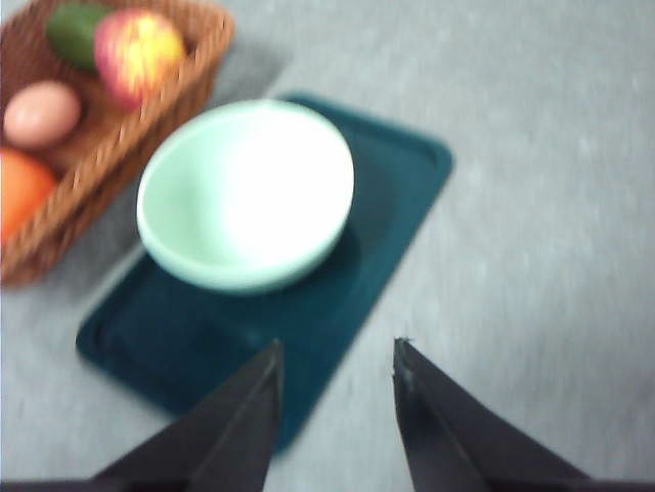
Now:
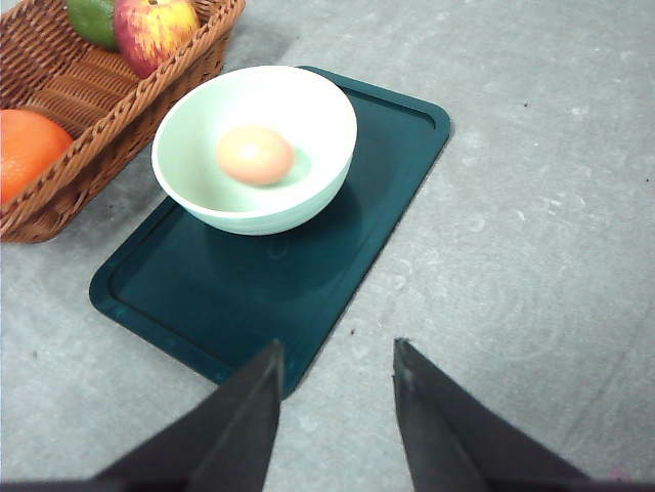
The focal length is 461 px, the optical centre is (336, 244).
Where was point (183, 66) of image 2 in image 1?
[169, 102]
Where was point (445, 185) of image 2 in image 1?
[446, 225]
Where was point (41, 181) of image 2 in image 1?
[21, 235]
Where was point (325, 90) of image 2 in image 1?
[320, 133]
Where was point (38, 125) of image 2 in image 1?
[18, 171]
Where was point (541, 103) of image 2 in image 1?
[548, 134]
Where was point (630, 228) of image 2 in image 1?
[640, 276]
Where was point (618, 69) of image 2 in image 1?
[629, 95]
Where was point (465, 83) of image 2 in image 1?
[467, 111]
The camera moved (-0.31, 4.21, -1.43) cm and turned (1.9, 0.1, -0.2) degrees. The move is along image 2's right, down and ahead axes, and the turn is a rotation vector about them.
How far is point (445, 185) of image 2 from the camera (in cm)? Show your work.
Match in image 1: (446, 225)
Lens distortion: small
Corrected for the turn = (446, 225) rotated by (-1.9, -0.1, 0.2) degrees = (445, 241)
Shift in y = 241 - 185 = 56 px
Pixels from centre = 241 - 244 = -3 px
Depth = (focal length * move down - pixels from centre * move ahead) / shift = (461 * 4.21 - (-3) * (-1.43)) / 56 = (1940.81 - 4.29) / 56 = 1936.52 / 56 = 34.6 cm
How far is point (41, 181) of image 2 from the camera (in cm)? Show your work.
Match in image 1: (21, 235)
Lens distortion: small
Corrected for the turn = (21, 235) rotated by (-1.9, -0.1, 0.2) degrees = (20, 249)
Shift in y = 249 - 181 = 68 px
Pixels from centre = 249 - 244 = 5 px
Depth = (focal length * move down - pixels from centre * move ahead) / shift = (461 * 4.21 - 5 * (-1.43)) / 68 = (1940.81 - (-7.15)) / 68 = 1947.96 / 68 = 28.6 cm
